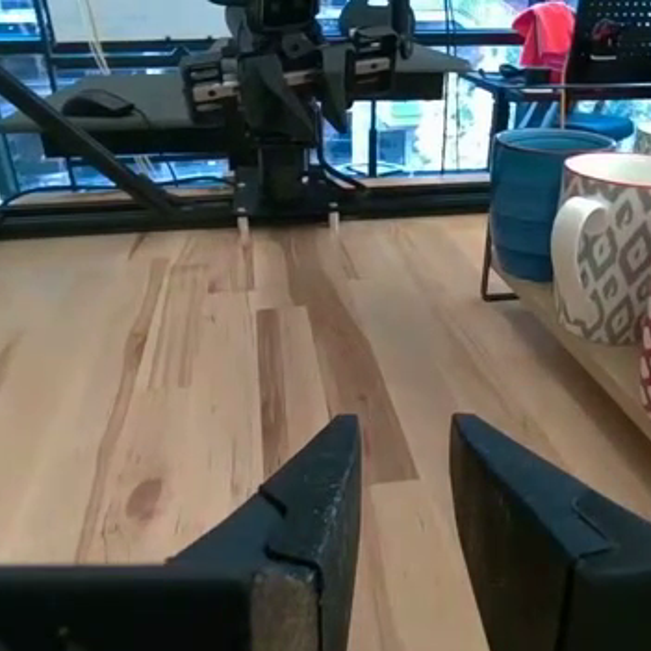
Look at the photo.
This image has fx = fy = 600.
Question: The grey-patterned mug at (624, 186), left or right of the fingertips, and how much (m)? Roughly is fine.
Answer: Right 0.14 m.

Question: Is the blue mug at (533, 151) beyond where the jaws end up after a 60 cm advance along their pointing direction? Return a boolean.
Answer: False

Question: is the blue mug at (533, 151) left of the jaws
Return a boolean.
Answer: False

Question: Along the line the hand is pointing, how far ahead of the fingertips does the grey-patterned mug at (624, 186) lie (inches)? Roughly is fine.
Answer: Roughly 10 in.

